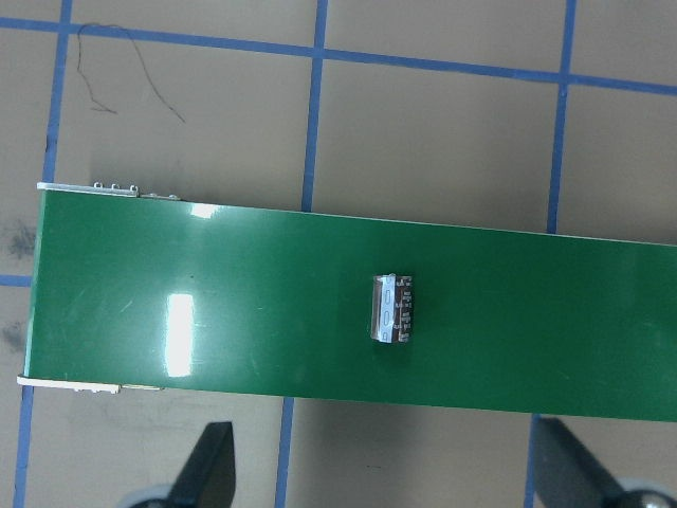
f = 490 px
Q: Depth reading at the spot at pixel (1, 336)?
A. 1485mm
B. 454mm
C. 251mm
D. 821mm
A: B
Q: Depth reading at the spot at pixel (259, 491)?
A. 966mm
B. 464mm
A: B
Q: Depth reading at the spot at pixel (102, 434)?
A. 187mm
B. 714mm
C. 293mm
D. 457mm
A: D
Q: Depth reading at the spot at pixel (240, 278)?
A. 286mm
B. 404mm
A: B
